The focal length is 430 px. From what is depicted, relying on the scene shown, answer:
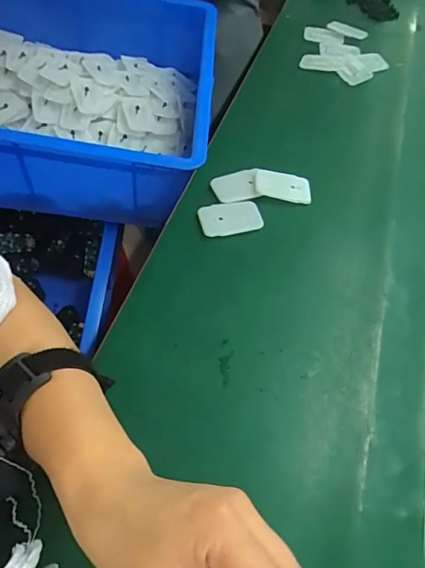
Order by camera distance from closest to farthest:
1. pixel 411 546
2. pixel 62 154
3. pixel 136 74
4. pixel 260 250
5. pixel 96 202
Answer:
1. pixel 411 546
2. pixel 260 250
3. pixel 62 154
4. pixel 96 202
5. pixel 136 74

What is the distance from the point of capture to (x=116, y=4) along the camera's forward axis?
2.216 feet

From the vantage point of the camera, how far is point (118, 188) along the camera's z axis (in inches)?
22.63

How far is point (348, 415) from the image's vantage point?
1.175 ft

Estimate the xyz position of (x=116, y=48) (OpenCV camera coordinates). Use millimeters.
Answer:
(-162, -399, 739)

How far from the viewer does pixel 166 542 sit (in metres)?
0.190

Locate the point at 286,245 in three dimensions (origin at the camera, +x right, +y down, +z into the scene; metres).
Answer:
(0.083, -0.042, 0.469)

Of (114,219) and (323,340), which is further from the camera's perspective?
(114,219)

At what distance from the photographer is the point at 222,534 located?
18.7 cm

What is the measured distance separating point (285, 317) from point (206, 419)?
124 mm

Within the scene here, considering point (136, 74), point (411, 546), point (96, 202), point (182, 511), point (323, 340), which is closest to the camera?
point (182, 511)

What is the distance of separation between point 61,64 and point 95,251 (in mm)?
285

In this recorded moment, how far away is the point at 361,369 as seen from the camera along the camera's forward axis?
1.253 feet

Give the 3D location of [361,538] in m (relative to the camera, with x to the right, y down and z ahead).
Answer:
(0.112, 0.191, 0.311)

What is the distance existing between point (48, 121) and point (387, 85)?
1.667 feet

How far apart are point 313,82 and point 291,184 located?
0.258 meters

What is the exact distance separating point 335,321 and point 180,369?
0.157 metres

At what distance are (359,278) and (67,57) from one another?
561 millimetres

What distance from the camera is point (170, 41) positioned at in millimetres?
711

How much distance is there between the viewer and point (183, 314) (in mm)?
422

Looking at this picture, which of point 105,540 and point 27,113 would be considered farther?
point 27,113

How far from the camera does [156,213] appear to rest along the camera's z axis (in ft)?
1.992

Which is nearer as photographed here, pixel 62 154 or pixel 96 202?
pixel 62 154
